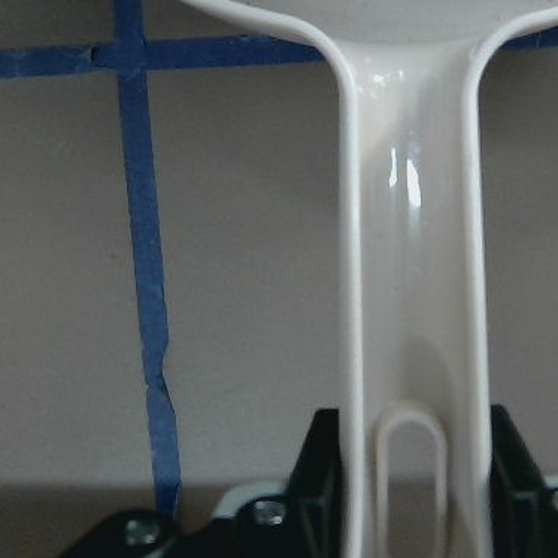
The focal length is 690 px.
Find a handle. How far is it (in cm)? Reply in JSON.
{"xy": [414, 263], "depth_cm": 14.8}
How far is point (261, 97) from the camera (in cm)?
23.6
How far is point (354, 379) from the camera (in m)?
0.139
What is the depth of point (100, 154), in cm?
24.0
